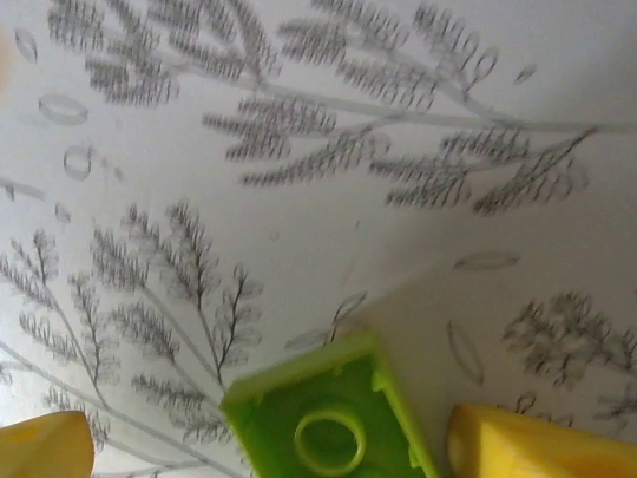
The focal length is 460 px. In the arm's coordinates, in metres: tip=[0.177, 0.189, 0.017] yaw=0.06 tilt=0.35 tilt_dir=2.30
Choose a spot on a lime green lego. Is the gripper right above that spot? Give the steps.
Lime green lego: pixel (324, 427)
Spot straight below the gripper: (269, 432)
Gap right in the image: about 0.011 m
Gap up in the image: about 0.002 m
Image right, in the arm's axes = (cos(yaw), sin(yaw)) = (cos(0.06), sin(0.06)) = (0.998, 0.060)
Image up, in the arm's axes = (-sin(yaw), cos(yaw)) = (-0.060, 0.998)
Move = gap right * image right + gap up * image up = 0.011 * (0.998, 0.060) + 0.002 * (-0.060, 0.998) = (0.011, 0.003) m
New position = tip + move = (0.177, 0.189) + (0.011, 0.003) = (0.188, 0.192) m
Distance to move = sqrt(0.011^2 + 0.003^2) = 0.011 m
Lined up (within 0.02 m)? 0.011 < 0.02, so yes
